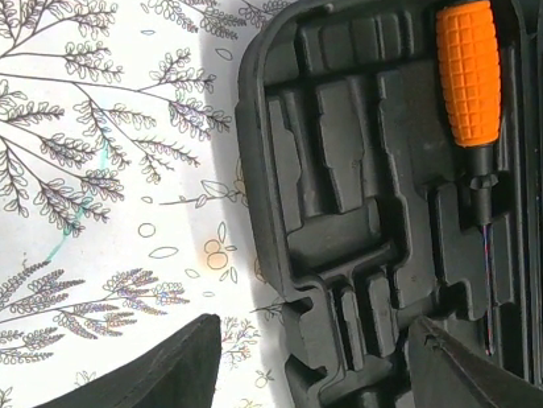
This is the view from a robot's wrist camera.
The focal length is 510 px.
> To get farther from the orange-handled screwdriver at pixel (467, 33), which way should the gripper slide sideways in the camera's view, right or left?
left
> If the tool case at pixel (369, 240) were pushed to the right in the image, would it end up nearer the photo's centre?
no
